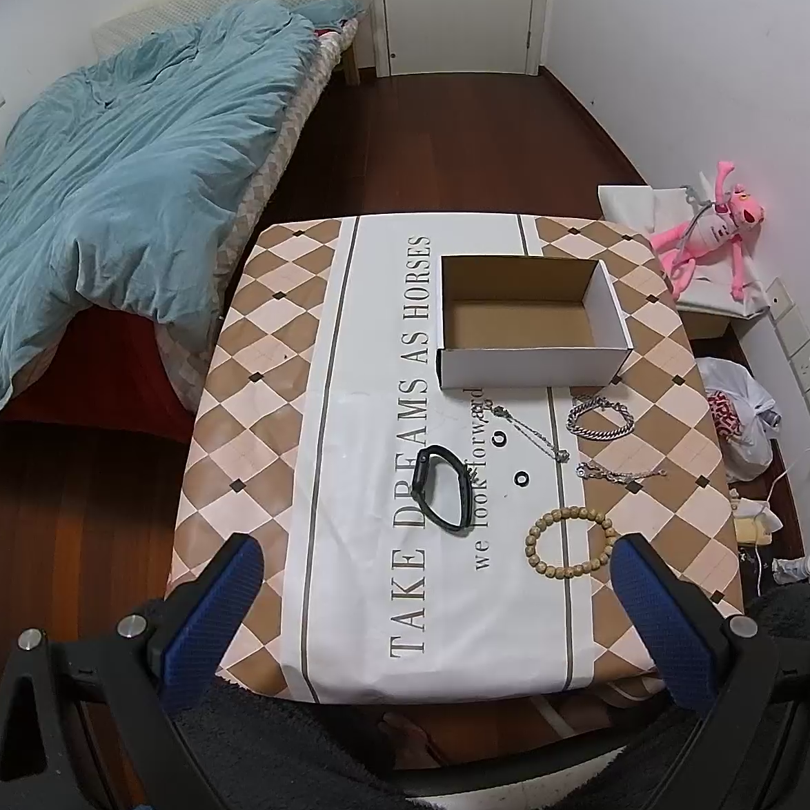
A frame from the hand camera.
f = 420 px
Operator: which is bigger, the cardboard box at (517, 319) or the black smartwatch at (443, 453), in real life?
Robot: The cardboard box.
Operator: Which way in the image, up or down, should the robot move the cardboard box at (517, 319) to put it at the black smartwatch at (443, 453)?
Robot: Down.
